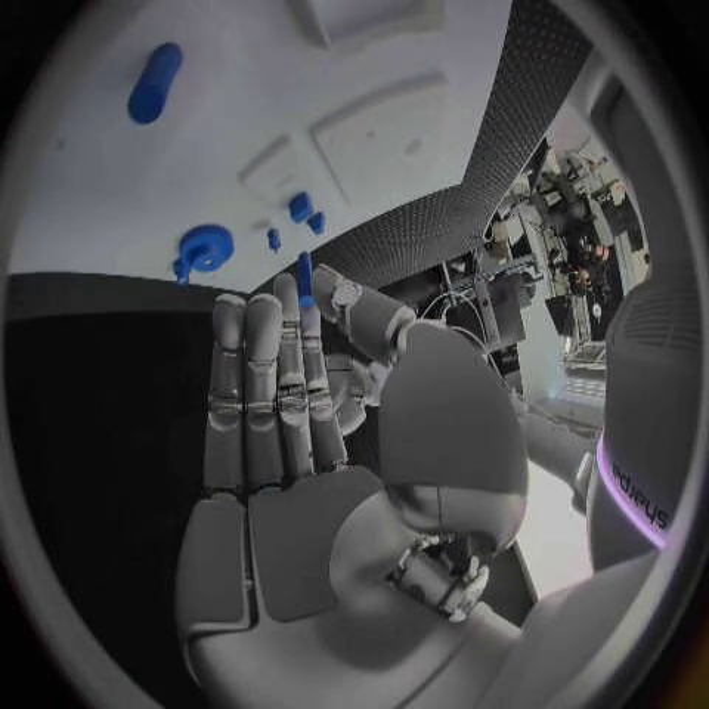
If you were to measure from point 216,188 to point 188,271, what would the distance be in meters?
0.097

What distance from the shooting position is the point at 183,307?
0.280 metres

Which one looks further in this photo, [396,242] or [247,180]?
[396,242]

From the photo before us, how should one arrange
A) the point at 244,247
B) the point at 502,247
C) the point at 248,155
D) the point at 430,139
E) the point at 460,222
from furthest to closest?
the point at 502,247 > the point at 460,222 > the point at 244,247 > the point at 430,139 > the point at 248,155

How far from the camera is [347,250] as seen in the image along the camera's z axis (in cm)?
34.9

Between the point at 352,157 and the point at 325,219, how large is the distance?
8.8 cm

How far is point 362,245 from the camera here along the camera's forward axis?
0.350 m

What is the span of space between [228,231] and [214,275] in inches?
3.66

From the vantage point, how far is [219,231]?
166 mm

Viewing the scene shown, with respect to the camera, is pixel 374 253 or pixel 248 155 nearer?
pixel 248 155

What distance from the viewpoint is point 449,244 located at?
469 mm

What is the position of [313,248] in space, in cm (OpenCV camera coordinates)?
(-5.5, -13.4, 29.8)

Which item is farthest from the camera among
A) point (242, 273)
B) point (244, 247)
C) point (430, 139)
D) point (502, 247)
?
point (502, 247)

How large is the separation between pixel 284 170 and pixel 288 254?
15.3 centimetres

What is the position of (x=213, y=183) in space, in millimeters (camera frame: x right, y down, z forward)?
(-112, -113, 119)

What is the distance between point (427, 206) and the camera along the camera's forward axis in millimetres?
273

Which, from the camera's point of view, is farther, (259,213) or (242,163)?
(259,213)

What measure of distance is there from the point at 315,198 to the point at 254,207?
0.211 ft

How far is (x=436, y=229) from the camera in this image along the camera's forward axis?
36.6 cm

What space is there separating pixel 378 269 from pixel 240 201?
0.411 m

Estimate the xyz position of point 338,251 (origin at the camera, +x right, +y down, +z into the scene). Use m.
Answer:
(-0.018, -0.149, 0.343)

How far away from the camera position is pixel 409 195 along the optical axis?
0.234 metres

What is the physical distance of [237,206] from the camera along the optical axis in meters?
0.155
